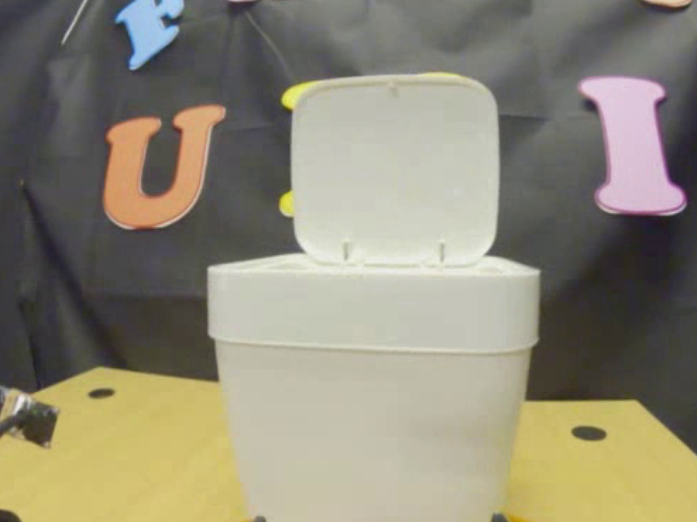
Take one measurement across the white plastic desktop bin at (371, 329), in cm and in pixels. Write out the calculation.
Actual size ≈ 17.6 cm
Opposite edges: (215, 340), (535, 340)
Apparent size = 535 - 215 = 320 px
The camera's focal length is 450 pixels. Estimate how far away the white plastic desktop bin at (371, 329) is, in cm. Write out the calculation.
Distance from the camera = focal length × actual size / apparent size = 450 × 17.6 / 320 = 24.8 cm
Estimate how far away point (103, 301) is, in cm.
88.0
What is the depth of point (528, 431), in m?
0.617
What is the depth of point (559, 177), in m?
0.674
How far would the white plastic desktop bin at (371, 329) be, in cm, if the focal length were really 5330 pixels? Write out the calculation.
Distance from the camera = focal length × actual size / apparent size = 5330 × 17.6 / 320 = 293.2 cm
